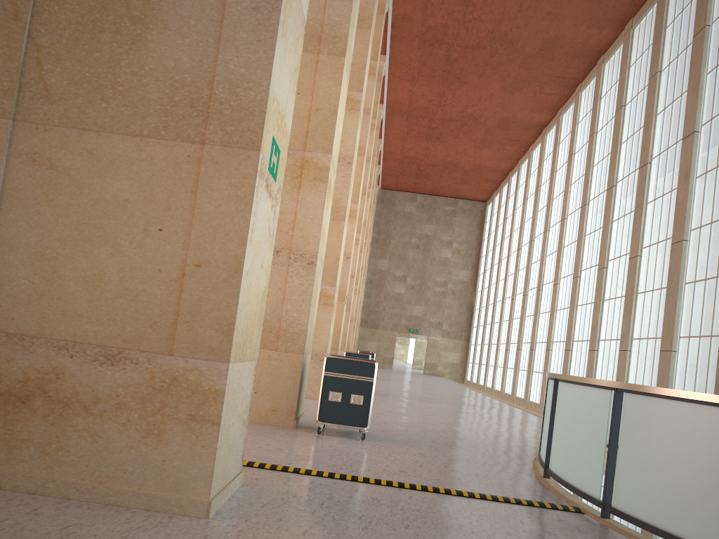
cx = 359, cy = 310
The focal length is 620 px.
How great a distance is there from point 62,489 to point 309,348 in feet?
26.0

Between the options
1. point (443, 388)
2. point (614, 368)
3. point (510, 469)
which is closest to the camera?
point (510, 469)

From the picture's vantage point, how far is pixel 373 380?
11959 millimetres

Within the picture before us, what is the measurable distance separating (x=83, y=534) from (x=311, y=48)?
10.8m

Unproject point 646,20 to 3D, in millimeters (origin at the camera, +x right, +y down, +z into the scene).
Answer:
(11718, -11833, 25384)

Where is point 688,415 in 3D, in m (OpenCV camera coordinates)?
(3.59, 1.15, 6.78)

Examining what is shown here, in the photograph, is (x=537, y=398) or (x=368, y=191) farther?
(x=368, y=191)

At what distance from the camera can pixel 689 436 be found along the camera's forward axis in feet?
22.1

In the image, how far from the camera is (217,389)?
19.3 ft

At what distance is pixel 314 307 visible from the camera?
13.4 metres

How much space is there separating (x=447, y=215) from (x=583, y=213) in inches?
1222

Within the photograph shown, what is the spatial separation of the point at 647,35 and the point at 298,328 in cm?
2140

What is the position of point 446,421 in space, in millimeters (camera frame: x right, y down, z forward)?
(2475, 3177, 17737)

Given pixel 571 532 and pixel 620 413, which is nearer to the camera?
pixel 571 532

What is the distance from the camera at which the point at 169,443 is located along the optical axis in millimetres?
5855

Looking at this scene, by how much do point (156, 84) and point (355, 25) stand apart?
9.30m

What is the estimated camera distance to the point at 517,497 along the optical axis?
8.62m

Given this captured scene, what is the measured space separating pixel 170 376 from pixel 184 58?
3114mm

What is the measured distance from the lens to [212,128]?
19.8 feet

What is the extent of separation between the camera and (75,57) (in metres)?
6.13

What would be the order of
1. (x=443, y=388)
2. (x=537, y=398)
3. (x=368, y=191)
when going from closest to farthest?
(x=537, y=398)
(x=443, y=388)
(x=368, y=191)

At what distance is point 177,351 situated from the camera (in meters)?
5.90

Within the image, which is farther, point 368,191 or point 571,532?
point 368,191
